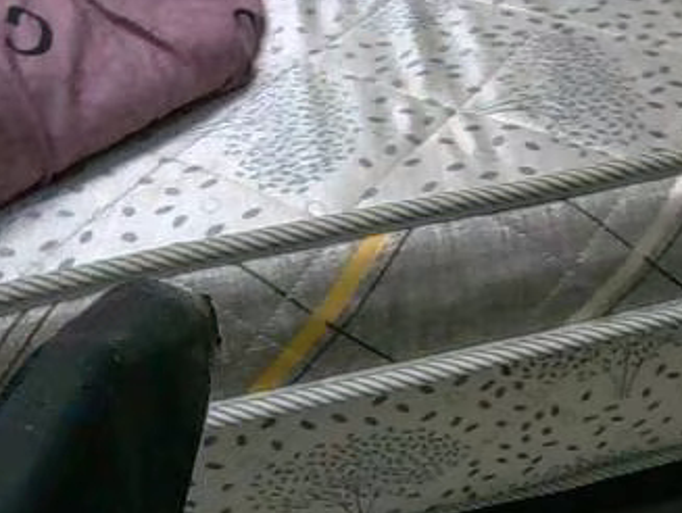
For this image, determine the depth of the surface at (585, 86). 0.433 m
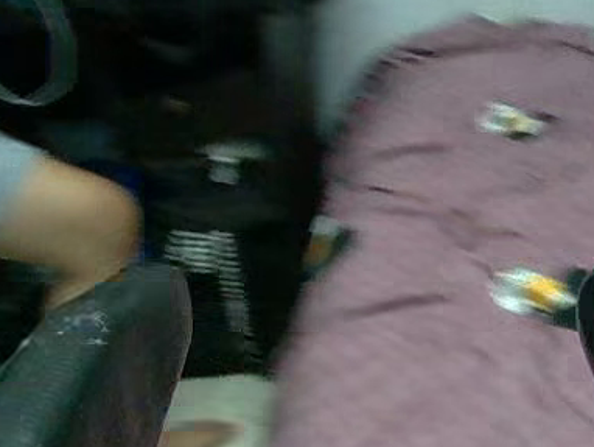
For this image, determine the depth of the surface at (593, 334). 0.098 m
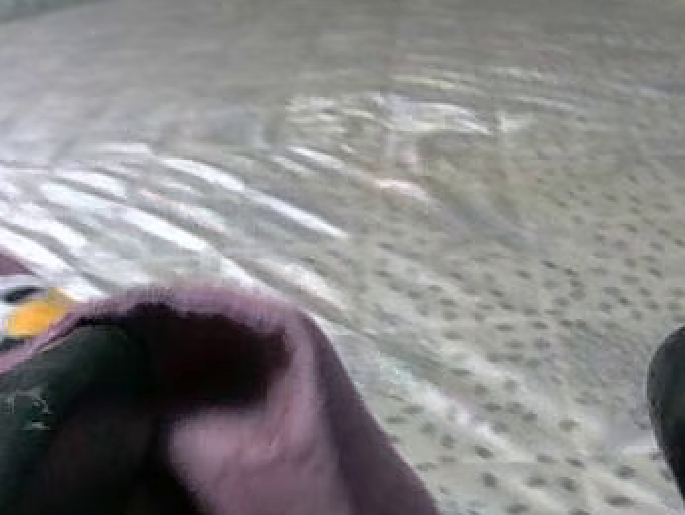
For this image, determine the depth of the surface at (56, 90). 0.908 m
